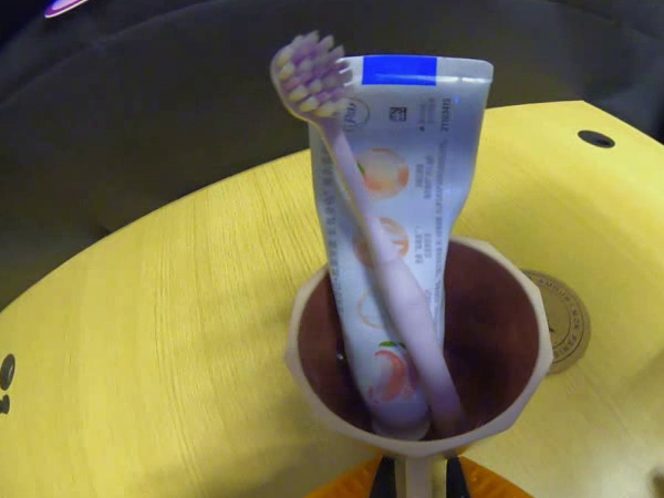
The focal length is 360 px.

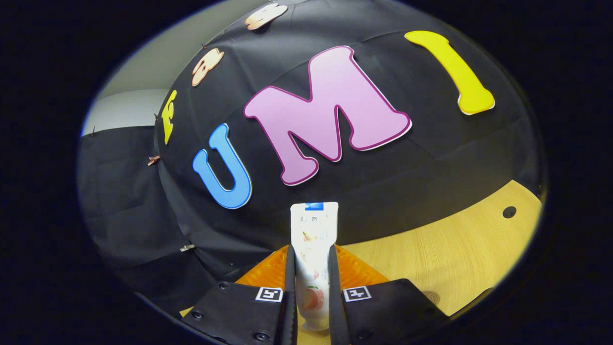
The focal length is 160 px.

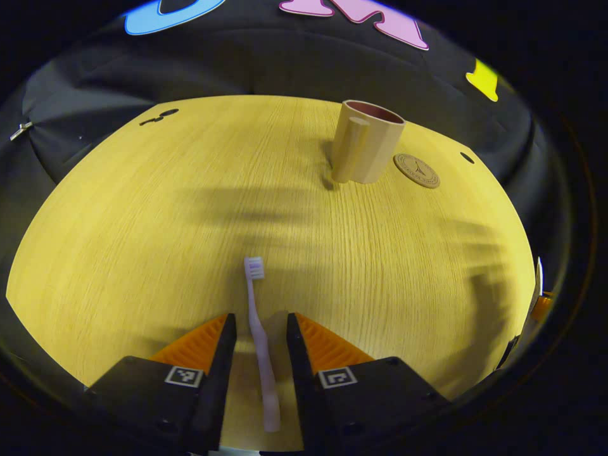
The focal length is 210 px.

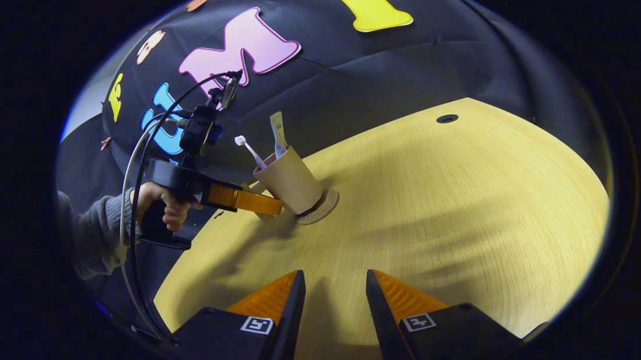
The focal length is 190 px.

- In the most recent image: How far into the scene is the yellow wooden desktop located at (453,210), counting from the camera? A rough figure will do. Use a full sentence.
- Looking through the camera, the yellow wooden desktop located at (453,210) is about 16 cm away.
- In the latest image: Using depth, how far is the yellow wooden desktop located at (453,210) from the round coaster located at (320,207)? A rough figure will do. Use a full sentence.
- A string stretched from the yellow wooden desktop located at (453,210) to the round coaster located at (320,207) would measure 22 cm.
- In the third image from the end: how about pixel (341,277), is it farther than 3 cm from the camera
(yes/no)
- yes
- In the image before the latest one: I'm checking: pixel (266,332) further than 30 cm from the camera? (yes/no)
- no
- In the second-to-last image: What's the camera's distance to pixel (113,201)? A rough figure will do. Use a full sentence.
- Measured from the camera, pixel (113,201) is 18 cm away.
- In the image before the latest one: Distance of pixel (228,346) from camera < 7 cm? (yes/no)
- no
